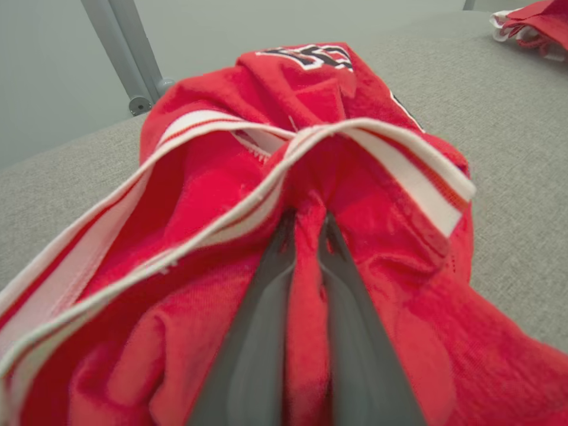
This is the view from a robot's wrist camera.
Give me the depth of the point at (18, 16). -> Approx. 35.9 cm
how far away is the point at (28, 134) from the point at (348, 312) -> Approx. 58.7 cm
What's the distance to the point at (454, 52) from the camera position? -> Approx. 29.0 cm
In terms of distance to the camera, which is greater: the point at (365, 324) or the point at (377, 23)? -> The point at (377, 23)
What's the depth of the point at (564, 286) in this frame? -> Approx. 12.9 cm
